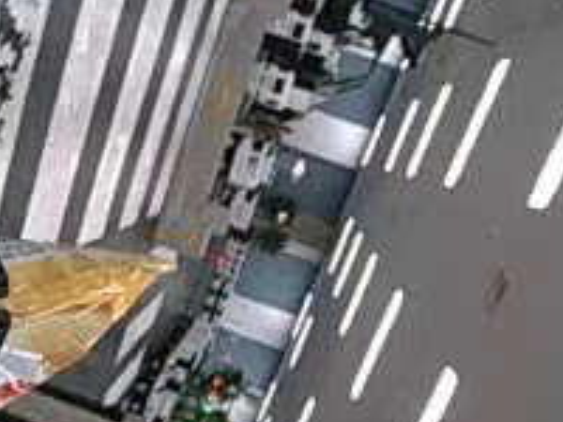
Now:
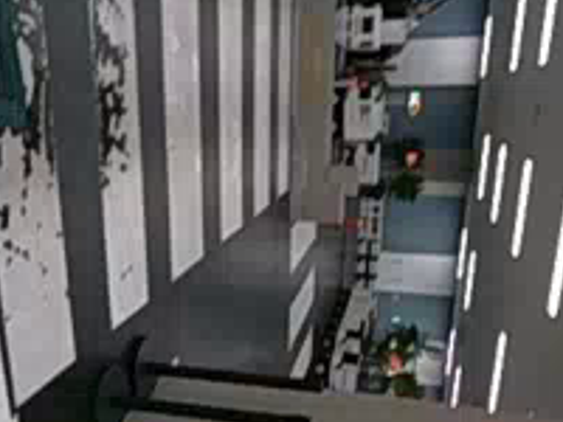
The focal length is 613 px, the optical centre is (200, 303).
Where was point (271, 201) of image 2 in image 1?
[139, 219]
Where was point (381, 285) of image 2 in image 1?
[223, 323]
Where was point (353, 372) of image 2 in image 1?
[172, 399]
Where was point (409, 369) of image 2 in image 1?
[225, 409]
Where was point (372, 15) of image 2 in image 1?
[285, 78]
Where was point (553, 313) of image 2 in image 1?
[355, 396]
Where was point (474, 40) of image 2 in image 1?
[365, 131]
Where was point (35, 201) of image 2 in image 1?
out of view
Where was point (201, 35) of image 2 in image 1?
[114, 46]
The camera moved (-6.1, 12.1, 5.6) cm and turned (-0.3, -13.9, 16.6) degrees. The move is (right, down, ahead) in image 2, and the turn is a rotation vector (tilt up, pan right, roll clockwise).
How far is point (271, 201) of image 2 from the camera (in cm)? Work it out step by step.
In image 1: (139, 219)
Lens distortion: small
Without the rotation = (139, 219) rotated by (0.3, 13.9, -16.6) degrees = (264, 215)
Parallax in y = 215 - 201 = 14 px
Pixels from centre = 215 - 303 = -88 px
Depth = (focal length · move down - pixels from centre · move ahead) / parallax = (613 · 12.1 - (-88) · 5.6) / 14 = (7417.3 - (-492.8)) / 14 = 7910.1 / 14 = 565.0 cm
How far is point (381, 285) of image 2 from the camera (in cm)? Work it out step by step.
In image 1: (223, 323)
Lens distortion: small
Without the rotation = (223, 323) rotated by (0.3, 13.9, -16.6) degrees = (379, 291)
Parallax in y = 291 - 285 = 6 px, too small to triangulate
Depth ≈ 1475.3 cm
